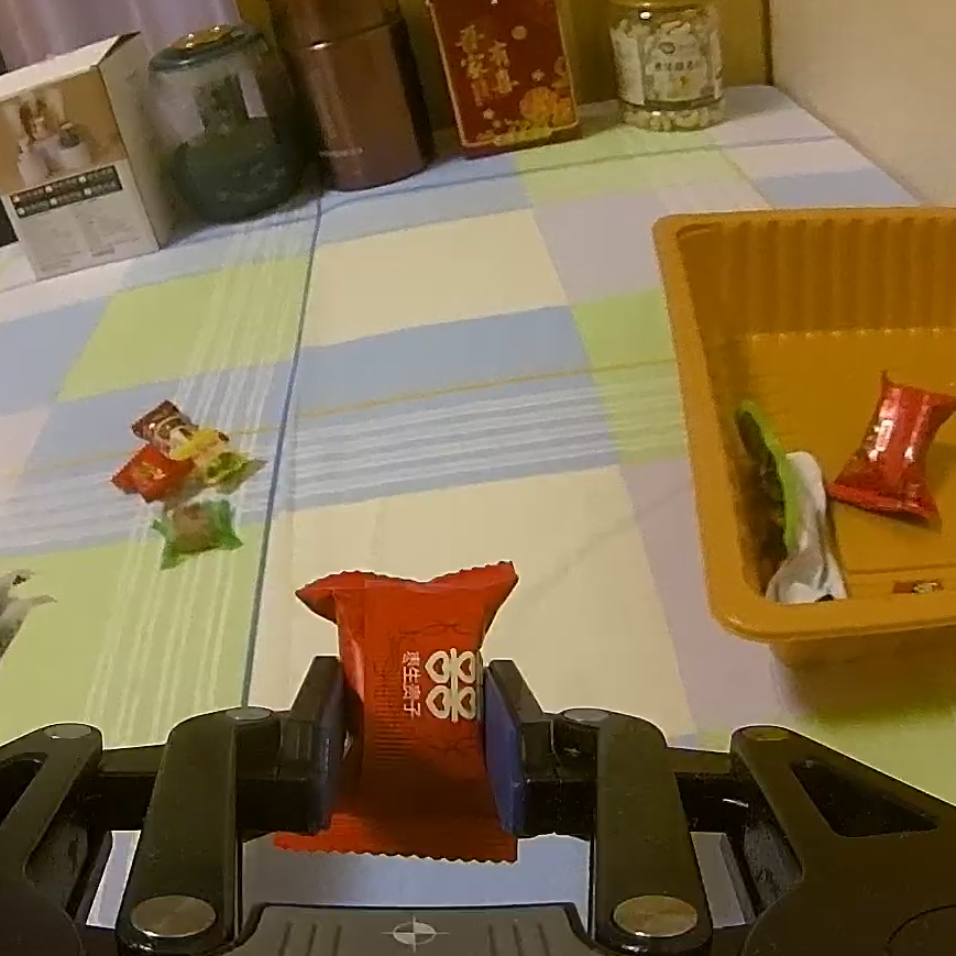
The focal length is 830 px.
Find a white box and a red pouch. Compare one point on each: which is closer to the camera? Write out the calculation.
White box: pixel (63, 130), depth ~ 61.6 cm
Red pouch: pixel (417, 795), depth ~ 13.3 cm
Comparison: 13.3 < 61.6
Answer: red pouch
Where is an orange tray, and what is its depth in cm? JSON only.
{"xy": [790, 308], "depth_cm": 41.9}
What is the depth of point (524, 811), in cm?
9.5
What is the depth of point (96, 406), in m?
0.529
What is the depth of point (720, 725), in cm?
27.5
